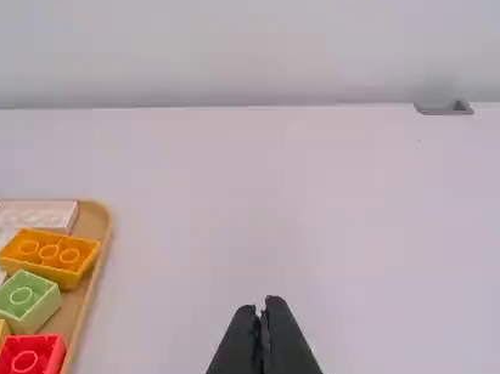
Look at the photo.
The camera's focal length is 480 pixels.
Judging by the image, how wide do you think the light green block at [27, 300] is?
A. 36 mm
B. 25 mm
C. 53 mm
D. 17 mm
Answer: A
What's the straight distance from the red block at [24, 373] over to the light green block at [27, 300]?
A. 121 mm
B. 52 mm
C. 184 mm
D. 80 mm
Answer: B
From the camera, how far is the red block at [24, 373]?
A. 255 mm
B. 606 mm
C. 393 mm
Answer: A
